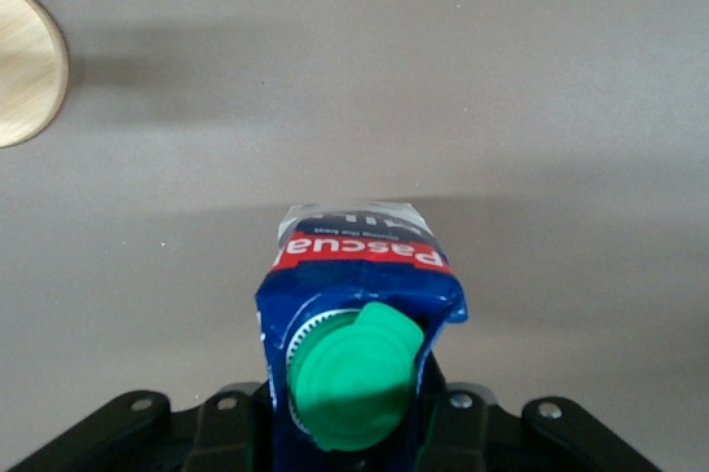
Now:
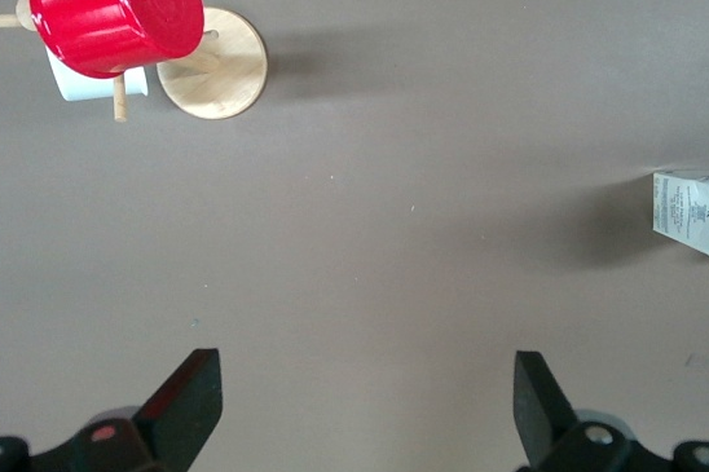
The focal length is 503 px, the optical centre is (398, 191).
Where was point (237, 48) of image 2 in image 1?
[15, 42]
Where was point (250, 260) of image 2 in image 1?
[32, 363]
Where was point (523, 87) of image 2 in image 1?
[451, 125]
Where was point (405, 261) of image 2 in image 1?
hidden
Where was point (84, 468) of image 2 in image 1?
on the gripper
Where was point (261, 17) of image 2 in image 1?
out of view
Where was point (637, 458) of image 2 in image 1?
on the gripper
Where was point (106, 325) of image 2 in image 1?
out of view
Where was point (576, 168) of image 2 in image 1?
[526, 248]
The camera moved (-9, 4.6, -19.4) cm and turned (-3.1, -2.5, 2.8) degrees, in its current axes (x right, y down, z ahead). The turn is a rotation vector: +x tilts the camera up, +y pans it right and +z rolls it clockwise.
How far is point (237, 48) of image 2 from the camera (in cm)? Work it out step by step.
Same point in image 1: (15, 42)
Lens distortion: small
With the camera's turn undone = (15, 42) rotated by (3.1, 2.5, -2.8) degrees = (35, 35)
Disparity in x = 35 − 237 = -202 px
Pixels from centre = 35 − 398 = -363 px
Depth = (focal length × move right − pixels from centre × move ahead) ÷ disparity = (503 × (-9) − (-363) × (-19.4)) ÷ (-202) = (-4527 − 7042.2) ÷ (-202) = -11569.2 ÷ (-202) = 57.3 cm
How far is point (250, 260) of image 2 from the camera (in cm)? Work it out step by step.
Same point in image 1: (32, 363)
Lens distortion: small
With the camera's turn undone = (32, 363) rotated by (3.1, 2.5, -2.8) degrees = (78, 345)
Disparity in x = 78 − 250 = -172 px
Pixels from centre = 78 − 398 = -320 px
Depth = (focal length × move right − pixels from centre × move ahead) ÷ disparity = (503 × (-9) − (-320) × (-19.4)) ÷ (-172) = (-4527 − 6208) ÷ (-172) = -10735 ÷ (-172) = 62.4 cm
